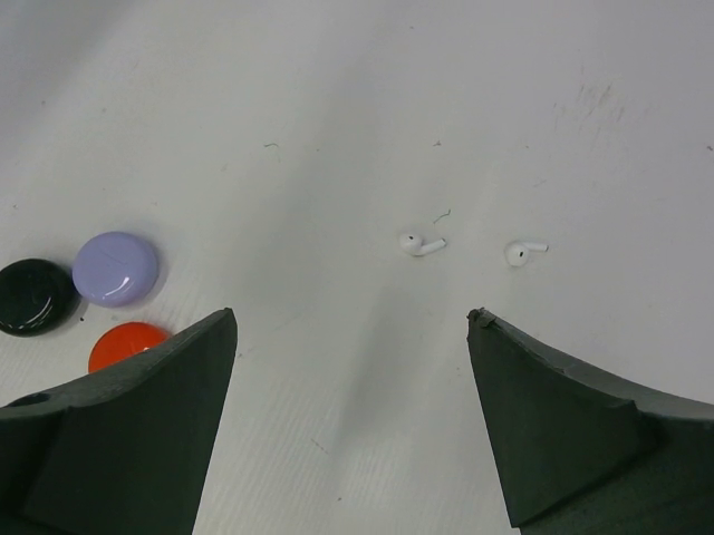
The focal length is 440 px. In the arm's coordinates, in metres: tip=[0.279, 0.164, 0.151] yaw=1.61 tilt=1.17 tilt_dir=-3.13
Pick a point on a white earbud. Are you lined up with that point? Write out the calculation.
White earbud: at (413, 245)
Going straight down, the gripper lands at: (336, 353)
Offset right in the image ≈ 0.051 m
Offset up in the image ≈ 0.072 m
Image right, in the arm's axes = (cos(yaw), sin(yaw)) = (cos(1.61), sin(1.61)) = (-0.039, 0.999)
Image up, in the arm's axes = (-sin(yaw), cos(yaw)) = (-0.999, -0.039)
Move = offset right × image right + offset up × image up = 0.051 × (-0.039, 0.999) + 0.072 × (-0.999, -0.039) = (-0.074, 0.048) m
Goal = tip + move = (0.279, 0.164) + (-0.074, 0.048) = (0.205, 0.212) m
Distance to move = √((-0.074)² + 0.048²) = 0.088 m
Lined up (within 0.02 m)? 0.088 ≥ 0.02, so no
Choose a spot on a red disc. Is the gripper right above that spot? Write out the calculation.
Red disc: at (129, 339)
Going straight down, the gripper lands at: (336, 353)
Offset right in the image ≈ -0.125 m
Offset up in the image ≈ 0.006 m
Image right, in the arm's axes = (cos(yaw), sin(yaw)) = (cos(1.61), sin(1.61)) = (-0.039, 0.999)
Image up, in the arm's axes = (-sin(yaw), cos(yaw)) = (-0.999, -0.039)
Move = offset right × image right + offset up × image up = -0.125 × (-0.039, 0.999) + 0.006 × (-0.999, -0.039) = (-0.001, -0.125) m
Goal = tip + move = (0.279, 0.164) + (-0.001, -0.125) = (0.278, 0.039) m
Distance to move = √((-0.001)² + (-0.125)²) = 0.125 m
Lined up (within 0.02 m)? 0.125 ≥ 0.02, so no
